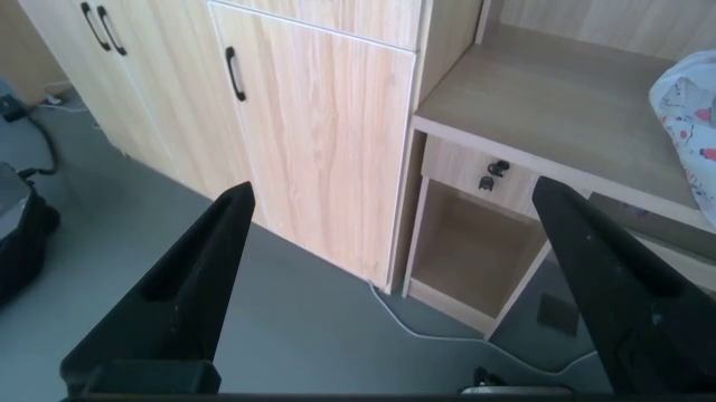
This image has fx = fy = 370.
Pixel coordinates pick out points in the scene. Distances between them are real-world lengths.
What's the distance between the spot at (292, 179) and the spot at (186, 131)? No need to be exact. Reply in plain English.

The distance is about 0.37 metres.

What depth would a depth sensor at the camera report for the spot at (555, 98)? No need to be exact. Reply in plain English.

It's roughly 0.68 metres from the lens.

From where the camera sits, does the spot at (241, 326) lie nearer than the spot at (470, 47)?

no

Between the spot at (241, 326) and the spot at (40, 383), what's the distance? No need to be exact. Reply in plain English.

Best guess: 0.50 metres.

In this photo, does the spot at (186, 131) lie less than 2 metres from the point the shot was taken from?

yes

